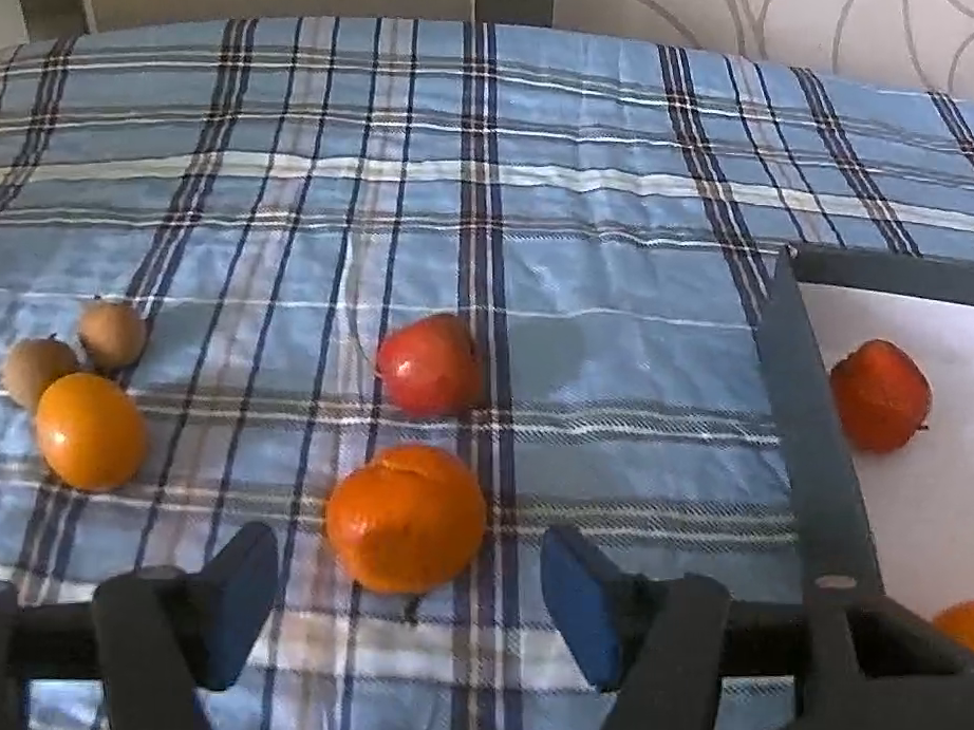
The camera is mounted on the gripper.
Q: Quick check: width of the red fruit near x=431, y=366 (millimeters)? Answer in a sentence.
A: To fit around the red fruit near x=431, y=366, the fingers should spread 30 millimeters.
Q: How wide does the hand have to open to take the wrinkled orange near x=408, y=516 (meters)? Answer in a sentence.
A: To fit around the wrinkled orange near x=408, y=516, the fingers should spread 0.039 meters.
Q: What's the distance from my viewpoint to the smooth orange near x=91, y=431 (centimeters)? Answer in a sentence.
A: The camera sees the smooth orange near x=91, y=431 at a depth of 21.0 centimeters.
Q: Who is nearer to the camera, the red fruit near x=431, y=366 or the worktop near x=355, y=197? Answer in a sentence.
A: Depth-wise, of the red fruit near x=431, y=366 and the worktop near x=355, y=197, the nearer is the red fruit.
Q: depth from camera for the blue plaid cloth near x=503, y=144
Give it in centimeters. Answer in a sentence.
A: The blue plaid cloth near x=503, y=144 lies at roughly 35.7 centimeters from the camera.
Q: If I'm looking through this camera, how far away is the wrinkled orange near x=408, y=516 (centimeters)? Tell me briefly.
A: The depth of the wrinkled orange near x=408, y=516 is 18.2 centimeters.
